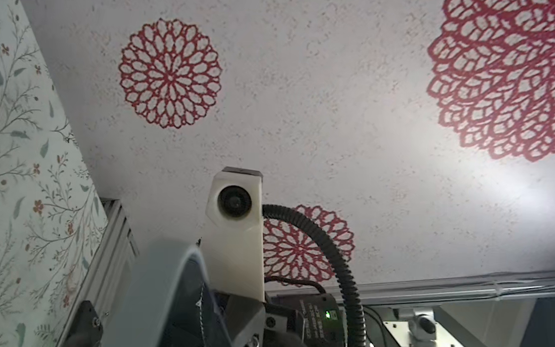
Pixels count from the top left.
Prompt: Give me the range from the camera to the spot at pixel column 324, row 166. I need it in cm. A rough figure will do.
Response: 65 cm

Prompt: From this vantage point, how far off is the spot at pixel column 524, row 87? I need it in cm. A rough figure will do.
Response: 62 cm

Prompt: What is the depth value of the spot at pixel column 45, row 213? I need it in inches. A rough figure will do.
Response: 15 in

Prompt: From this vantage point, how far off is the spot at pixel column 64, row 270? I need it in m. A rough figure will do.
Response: 0.40 m

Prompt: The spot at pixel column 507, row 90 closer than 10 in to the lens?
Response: no

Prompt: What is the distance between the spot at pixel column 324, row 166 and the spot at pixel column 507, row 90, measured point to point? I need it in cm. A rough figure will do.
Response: 28 cm

